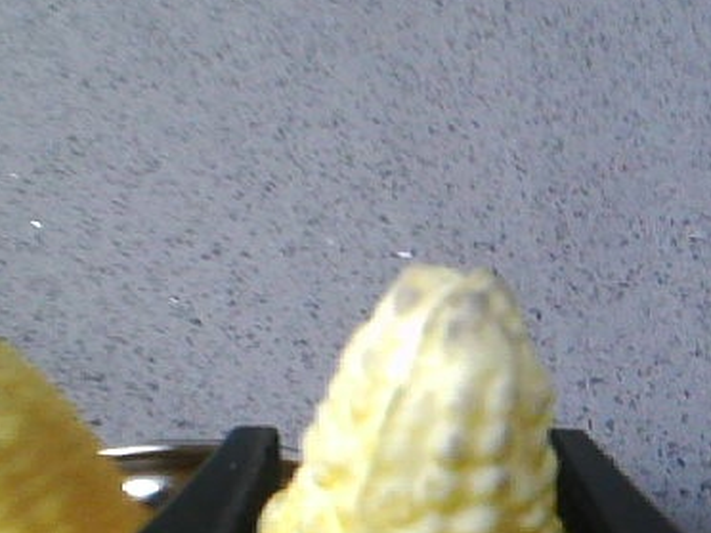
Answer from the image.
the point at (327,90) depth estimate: 409mm
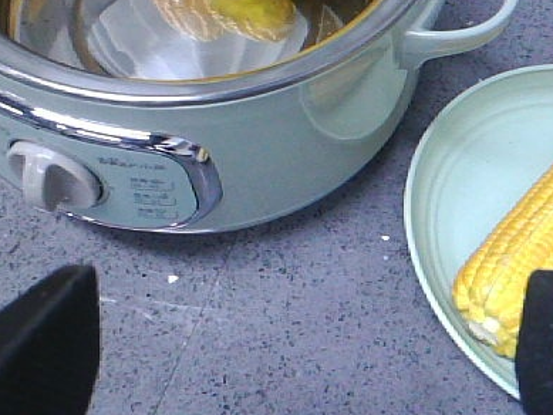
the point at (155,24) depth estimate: 384mm
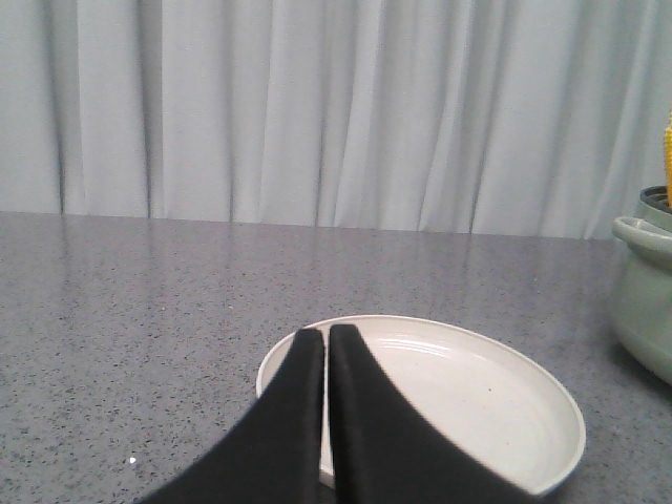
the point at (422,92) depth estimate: 753mm
